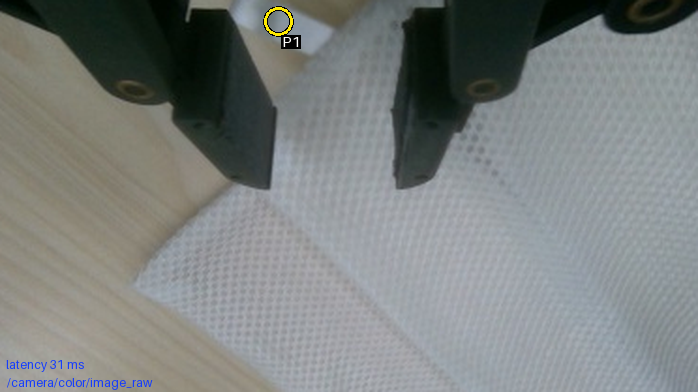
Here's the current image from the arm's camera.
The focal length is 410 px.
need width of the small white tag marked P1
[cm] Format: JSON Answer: {"estimate_cm": 1.2}
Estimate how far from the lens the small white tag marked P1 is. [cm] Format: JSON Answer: {"estimate_cm": 14.4}
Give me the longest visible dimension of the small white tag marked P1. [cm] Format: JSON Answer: {"estimate_cm": 3.4}
